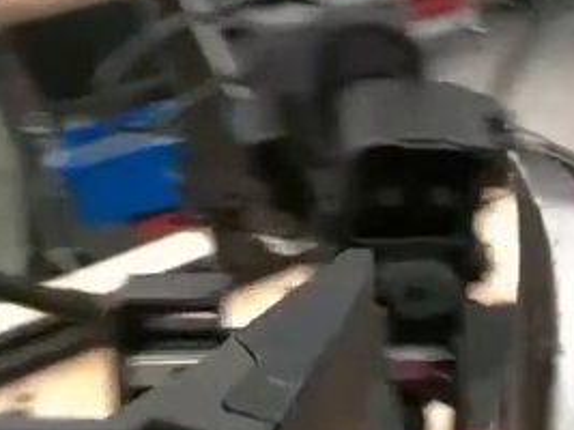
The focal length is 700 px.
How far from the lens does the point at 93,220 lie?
86.26 inches

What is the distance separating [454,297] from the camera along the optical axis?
22.9 cm

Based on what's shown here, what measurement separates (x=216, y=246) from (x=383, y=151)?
52.5cm

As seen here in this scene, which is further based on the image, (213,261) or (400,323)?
(213,261)

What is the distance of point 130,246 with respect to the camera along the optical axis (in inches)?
87.39

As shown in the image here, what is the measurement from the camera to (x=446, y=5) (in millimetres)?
3753

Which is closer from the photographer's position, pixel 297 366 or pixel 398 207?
pixel 297 366

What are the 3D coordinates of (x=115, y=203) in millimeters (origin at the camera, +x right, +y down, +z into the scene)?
(-494, -40, 2174)

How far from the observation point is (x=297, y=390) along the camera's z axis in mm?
65

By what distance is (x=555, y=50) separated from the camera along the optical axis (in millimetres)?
3571

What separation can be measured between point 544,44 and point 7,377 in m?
3.63

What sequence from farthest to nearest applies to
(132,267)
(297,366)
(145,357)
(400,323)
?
1. (132,267)
2. (145,357)
3. (400,323)
4. (297,366)

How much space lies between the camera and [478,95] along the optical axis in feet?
0.79

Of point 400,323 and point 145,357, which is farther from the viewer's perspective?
point 145,357

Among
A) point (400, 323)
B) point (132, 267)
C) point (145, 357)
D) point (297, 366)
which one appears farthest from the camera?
point (132, 267)

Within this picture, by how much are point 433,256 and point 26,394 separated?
0.55 meters

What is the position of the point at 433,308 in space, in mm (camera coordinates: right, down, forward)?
(48, 30, 225)

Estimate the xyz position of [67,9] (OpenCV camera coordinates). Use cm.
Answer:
(-67.5, -64.7, 227.2)

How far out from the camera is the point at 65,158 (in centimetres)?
216.6

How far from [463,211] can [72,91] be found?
7.964 ft

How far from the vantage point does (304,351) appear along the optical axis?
0.07 meters

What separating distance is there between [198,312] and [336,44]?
1.479 feet
